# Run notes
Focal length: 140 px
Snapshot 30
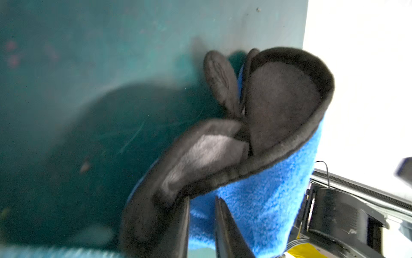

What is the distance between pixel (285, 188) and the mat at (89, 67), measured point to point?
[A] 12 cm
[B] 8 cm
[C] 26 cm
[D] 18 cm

A

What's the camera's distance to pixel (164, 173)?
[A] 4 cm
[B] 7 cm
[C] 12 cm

B

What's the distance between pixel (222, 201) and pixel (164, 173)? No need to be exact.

4 cm

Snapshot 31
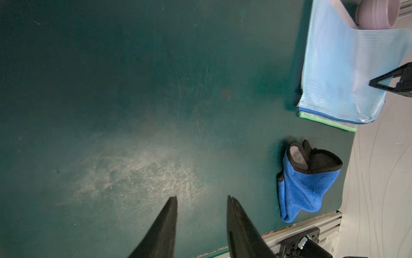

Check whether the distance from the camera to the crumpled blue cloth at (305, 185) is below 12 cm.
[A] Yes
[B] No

B

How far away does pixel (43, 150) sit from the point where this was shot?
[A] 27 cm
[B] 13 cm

B

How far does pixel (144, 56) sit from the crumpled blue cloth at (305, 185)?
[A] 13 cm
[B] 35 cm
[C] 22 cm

B

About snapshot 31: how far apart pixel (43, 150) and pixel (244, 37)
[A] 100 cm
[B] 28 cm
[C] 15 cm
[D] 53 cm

B

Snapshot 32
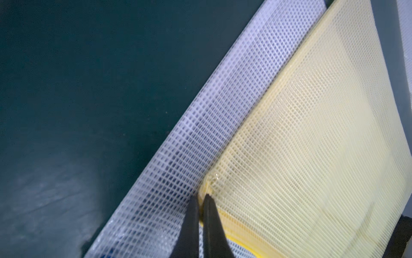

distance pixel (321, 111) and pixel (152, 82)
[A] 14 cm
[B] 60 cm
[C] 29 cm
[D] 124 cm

A

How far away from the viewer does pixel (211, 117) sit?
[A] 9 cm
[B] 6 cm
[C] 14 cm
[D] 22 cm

A

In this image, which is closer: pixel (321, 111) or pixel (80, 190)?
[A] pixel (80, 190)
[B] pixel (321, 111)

A

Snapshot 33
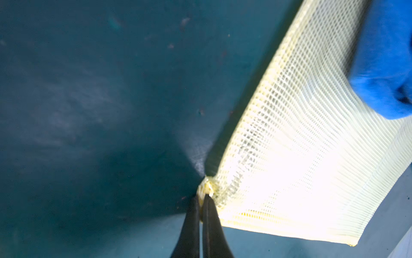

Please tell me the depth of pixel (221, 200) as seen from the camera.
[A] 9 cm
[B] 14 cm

A

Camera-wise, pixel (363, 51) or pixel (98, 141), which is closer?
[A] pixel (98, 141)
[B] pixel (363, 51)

A

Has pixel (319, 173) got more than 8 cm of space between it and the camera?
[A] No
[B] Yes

B

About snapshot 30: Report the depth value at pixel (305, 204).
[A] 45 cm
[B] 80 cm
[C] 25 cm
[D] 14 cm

C

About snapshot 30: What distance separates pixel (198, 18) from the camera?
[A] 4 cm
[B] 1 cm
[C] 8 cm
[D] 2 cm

C

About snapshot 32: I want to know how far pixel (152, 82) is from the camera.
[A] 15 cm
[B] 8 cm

B

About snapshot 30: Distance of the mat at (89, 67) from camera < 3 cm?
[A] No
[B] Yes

A

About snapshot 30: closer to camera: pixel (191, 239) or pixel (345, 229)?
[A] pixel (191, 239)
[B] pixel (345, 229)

A

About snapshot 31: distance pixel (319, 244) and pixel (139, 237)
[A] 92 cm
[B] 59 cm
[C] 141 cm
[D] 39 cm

B

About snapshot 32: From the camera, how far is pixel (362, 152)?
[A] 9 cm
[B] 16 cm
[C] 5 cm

B

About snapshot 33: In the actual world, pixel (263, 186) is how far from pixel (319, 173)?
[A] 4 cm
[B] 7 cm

B

